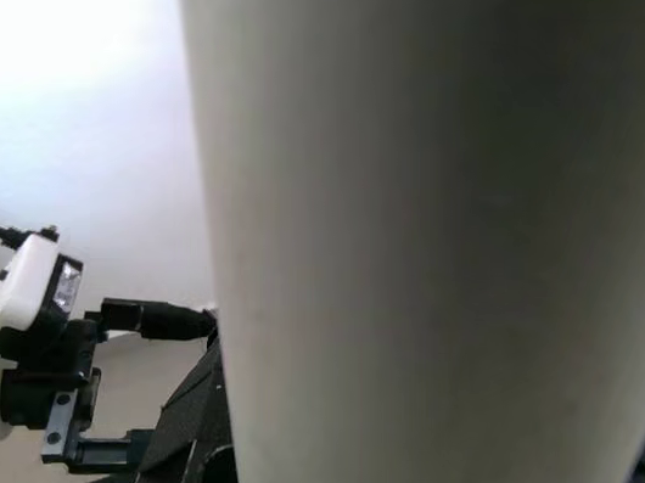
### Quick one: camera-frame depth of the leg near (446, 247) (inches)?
The leg near (446, 247) sits about 1.9 in away.

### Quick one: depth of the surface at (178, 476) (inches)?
The surface at (178, 476) sits about 2.4 in away.

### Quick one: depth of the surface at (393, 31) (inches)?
The surface at (393, 31) sits about 1.7 in away.

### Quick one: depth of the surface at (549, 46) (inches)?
The surface at (549, 46) sits about 1.6 in away.

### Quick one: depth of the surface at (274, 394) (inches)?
The surface at (274, 394) sits about 2.3 in away.

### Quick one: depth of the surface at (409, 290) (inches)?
The surface at (409, 290) sits about 1.9 in away.

